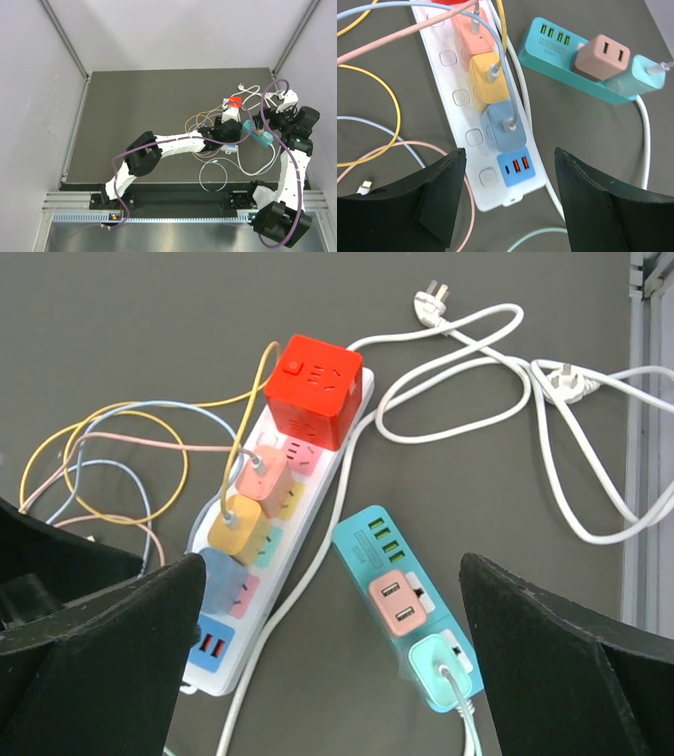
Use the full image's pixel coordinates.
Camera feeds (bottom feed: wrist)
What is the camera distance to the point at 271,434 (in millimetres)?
371

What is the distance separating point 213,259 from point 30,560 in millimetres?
398

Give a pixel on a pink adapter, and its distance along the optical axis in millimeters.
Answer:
[394,604], 279 millimeters

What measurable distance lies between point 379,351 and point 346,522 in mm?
193

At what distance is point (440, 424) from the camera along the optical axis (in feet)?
1.33

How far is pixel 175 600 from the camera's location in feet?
0.40

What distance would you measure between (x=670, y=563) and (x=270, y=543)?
360 mm

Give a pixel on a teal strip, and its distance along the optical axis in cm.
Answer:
(371, 541), 34.0 cm

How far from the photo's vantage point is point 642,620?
14.98 inches

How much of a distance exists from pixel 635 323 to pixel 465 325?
193mm

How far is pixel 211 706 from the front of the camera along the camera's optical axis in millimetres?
331

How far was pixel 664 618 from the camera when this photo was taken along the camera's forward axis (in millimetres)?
373

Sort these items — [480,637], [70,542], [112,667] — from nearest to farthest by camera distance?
1. [112,667]
2. [480,637]
3. [70,542]

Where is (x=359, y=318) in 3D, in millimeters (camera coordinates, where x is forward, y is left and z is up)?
(447, -23, 194)

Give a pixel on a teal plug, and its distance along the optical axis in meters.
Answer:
(436, 666), 0.268 meters

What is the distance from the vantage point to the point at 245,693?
0.33 metres

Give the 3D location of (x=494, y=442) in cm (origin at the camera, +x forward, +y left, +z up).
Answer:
(39.7, -14.6, 5.8)

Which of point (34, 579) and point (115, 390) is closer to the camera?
point (34, 579)

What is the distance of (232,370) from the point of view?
16.94 inches

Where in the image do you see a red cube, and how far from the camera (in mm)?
(315, 389), 317 mm

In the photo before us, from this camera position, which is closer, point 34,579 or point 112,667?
point 112,667
